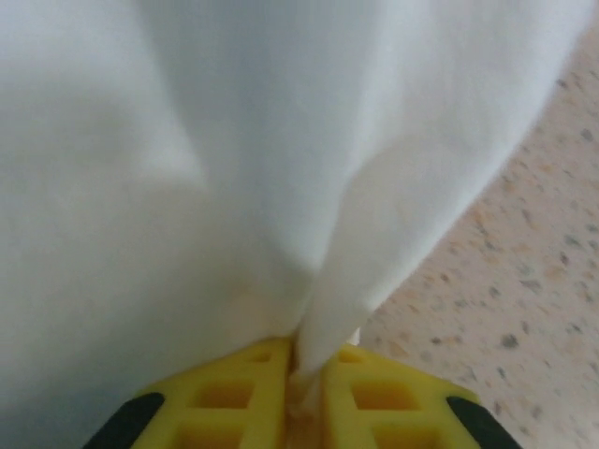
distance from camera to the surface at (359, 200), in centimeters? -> Approx. 10.1 centimeters
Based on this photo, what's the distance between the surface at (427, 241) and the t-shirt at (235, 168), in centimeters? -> Approx. 5.7 centimeters
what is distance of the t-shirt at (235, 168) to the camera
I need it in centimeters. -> Approx. 10.5 centimeters
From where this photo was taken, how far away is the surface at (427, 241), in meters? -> Approx. 0.097 meters
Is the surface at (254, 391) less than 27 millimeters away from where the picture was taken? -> Nope
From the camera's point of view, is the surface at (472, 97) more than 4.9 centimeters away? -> Yep
